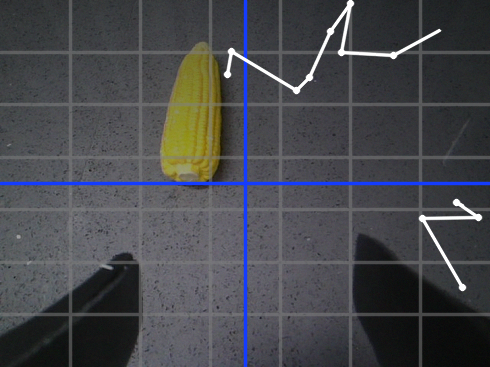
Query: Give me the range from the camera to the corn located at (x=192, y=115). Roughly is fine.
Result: About 0.33 m
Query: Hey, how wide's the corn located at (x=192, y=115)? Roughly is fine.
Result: About 0.05 m
